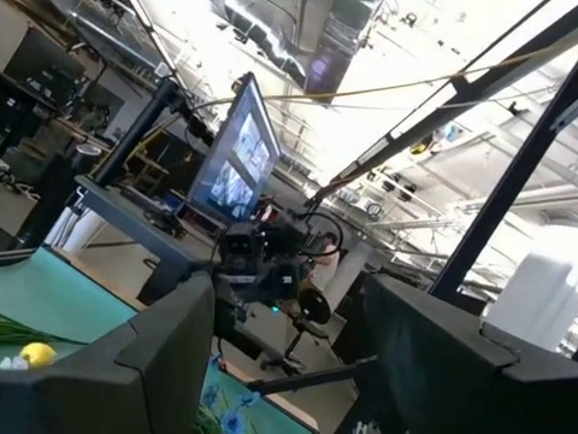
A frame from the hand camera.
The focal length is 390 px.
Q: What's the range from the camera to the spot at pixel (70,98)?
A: 3854 mm
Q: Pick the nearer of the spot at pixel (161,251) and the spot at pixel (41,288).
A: the spot at pixel (41,288)
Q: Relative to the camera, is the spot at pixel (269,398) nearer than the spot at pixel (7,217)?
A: yes
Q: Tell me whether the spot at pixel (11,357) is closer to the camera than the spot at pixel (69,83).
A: yes
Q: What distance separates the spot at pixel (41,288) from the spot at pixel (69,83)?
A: 3897 mm
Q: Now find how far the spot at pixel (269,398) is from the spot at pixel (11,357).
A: 522 mm
